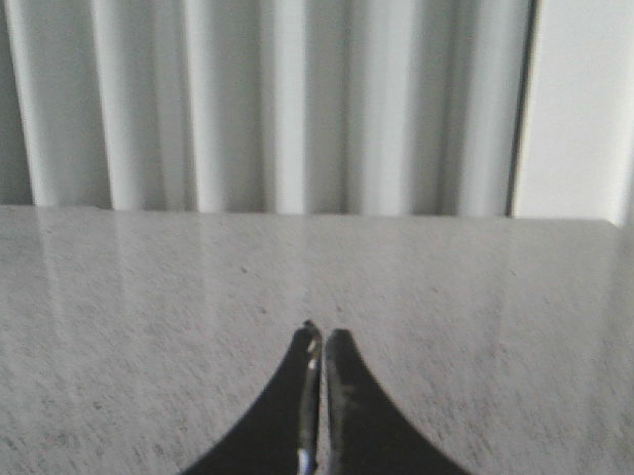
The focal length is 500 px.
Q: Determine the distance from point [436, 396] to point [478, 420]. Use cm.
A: 2.7 centimeters
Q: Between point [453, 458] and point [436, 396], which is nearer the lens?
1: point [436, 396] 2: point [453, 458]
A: 2
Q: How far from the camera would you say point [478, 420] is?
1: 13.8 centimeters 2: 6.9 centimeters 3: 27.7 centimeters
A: 3
